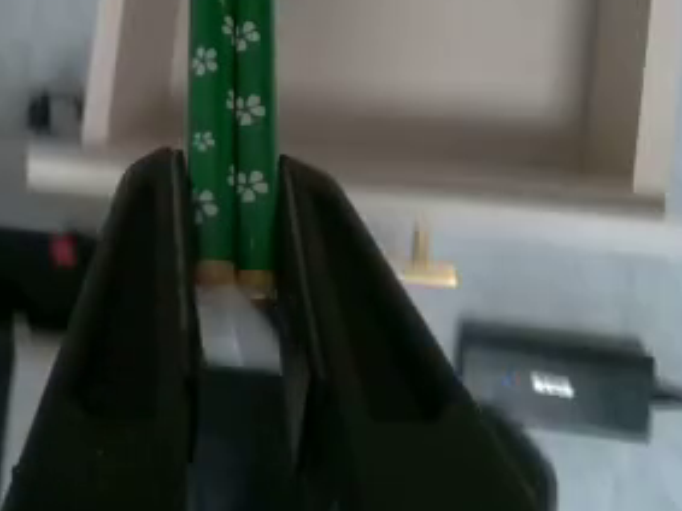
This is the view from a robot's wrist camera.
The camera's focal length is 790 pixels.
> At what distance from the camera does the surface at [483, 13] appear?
62.6 centimeters
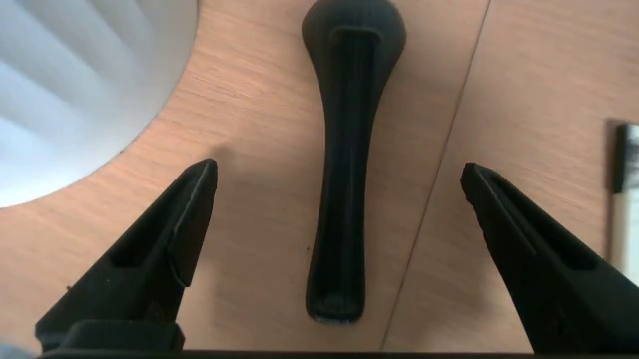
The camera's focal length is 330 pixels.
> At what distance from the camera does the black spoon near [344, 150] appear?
12.9 centimeters
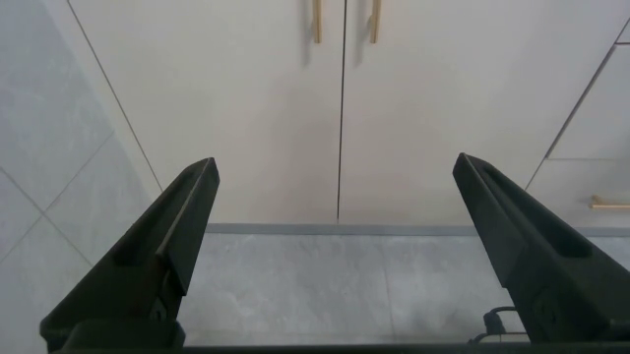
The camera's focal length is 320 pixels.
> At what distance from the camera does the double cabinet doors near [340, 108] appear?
55.1 centimeters
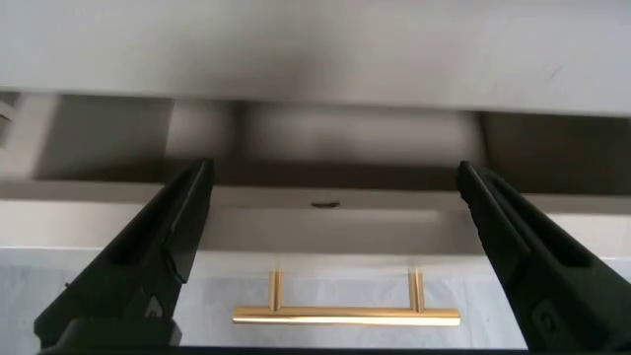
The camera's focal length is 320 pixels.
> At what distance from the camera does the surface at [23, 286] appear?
58.3 centimeters
